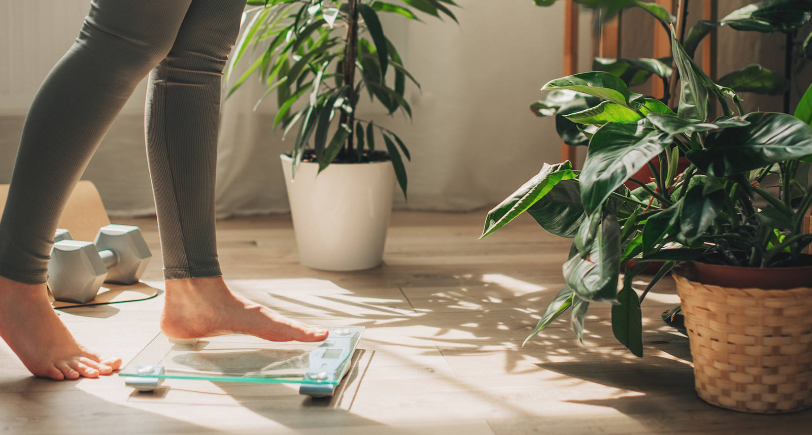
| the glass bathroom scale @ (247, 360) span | 0.3 m. |
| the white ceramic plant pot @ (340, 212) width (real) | 0.2 m. |
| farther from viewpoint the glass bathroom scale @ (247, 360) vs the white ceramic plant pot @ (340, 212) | The white ceramic plant pot. |
